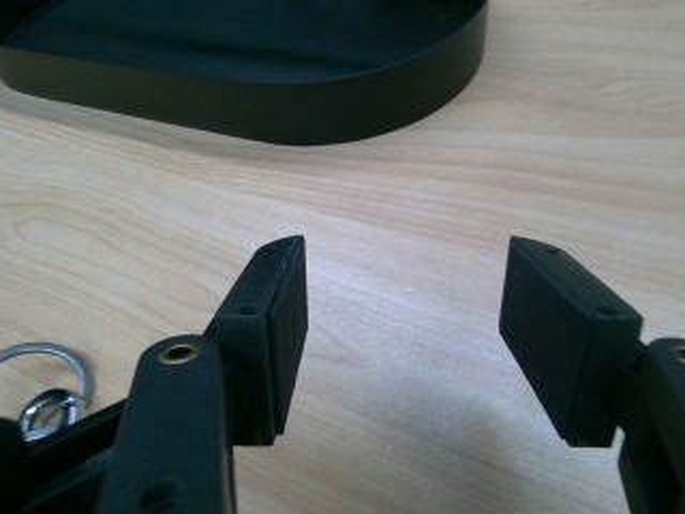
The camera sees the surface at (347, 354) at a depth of 0.137 metres.
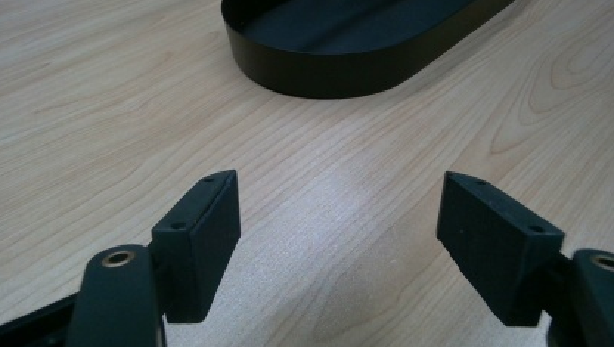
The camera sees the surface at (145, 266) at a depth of 0.061 metres.
